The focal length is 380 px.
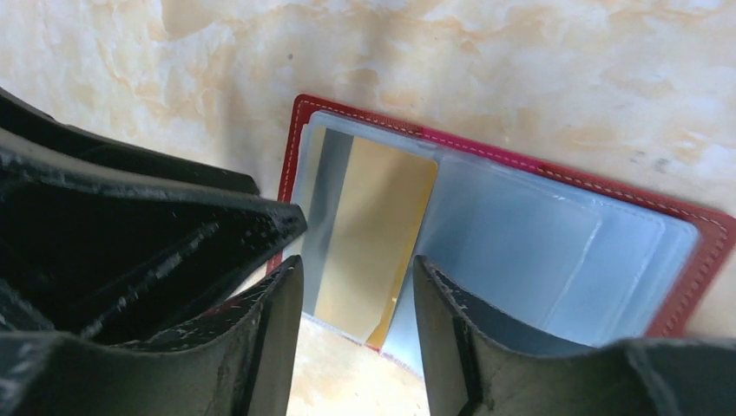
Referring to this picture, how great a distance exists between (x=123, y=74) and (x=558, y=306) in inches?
9.66

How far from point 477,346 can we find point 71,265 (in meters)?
0.103

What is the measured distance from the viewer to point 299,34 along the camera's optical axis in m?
0.157

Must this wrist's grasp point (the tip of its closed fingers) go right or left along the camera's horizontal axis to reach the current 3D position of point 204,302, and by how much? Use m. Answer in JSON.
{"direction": "left", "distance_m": 0.051}

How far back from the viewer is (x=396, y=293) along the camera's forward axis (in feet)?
0.524

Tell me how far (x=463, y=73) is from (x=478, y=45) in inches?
0.40

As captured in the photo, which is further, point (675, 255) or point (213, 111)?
point (213, 111)

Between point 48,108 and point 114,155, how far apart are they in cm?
16.5

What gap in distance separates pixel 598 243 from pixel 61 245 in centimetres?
15.9

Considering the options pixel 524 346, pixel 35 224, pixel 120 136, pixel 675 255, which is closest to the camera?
pixel 524 346

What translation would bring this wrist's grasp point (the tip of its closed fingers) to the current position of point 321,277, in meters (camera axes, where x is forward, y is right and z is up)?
(0.024, -0.018, -0.011)

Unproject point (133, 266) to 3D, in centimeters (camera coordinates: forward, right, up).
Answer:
(10.8, -6.8, -1.6)

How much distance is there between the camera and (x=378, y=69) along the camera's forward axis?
0.482ft

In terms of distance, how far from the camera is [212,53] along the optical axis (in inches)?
7.04

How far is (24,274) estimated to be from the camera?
9.0 cm

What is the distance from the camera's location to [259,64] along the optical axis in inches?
6.66

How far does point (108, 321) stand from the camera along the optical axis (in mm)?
104

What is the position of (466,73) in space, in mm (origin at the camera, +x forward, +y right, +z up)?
(134, 35, 49)

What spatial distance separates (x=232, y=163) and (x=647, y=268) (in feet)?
0.589

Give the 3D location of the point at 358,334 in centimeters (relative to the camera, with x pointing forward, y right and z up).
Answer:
(17.7, -0.4, -5.8)

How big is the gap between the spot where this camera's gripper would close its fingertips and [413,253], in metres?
0.023

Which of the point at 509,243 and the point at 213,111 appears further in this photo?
the point at 213,111

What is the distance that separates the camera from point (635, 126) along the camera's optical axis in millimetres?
116

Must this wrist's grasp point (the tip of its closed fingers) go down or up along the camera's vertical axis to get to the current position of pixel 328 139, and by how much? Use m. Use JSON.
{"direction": "up", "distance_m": 0.050}

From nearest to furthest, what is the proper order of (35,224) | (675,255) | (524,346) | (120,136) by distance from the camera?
(524,346) < (35,224) < (675,255) < (120,136)

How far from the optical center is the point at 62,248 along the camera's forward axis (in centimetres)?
9.5

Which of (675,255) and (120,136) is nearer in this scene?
(675,255)
